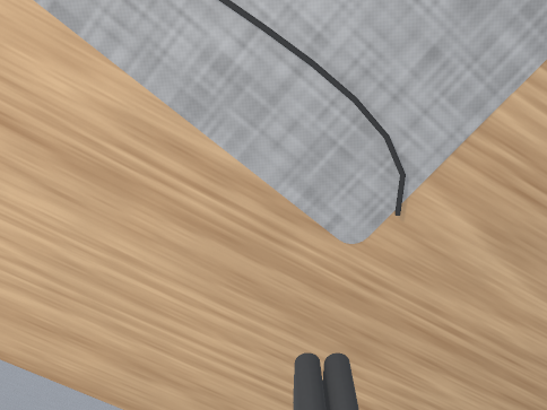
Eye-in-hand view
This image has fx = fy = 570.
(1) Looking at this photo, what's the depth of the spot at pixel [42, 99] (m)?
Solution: 0.297 m
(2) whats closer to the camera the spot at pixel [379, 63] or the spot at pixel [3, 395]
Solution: The spot at pixel [379, 63]
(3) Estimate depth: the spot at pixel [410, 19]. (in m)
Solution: 0.283 m
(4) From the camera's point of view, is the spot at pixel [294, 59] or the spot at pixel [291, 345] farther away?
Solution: The spot at pixel [291, 345]
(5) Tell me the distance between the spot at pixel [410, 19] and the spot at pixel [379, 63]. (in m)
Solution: 0.025 m
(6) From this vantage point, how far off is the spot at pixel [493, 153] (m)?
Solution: 0.310 m
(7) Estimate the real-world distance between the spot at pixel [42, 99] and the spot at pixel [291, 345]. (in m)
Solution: 0.203 m
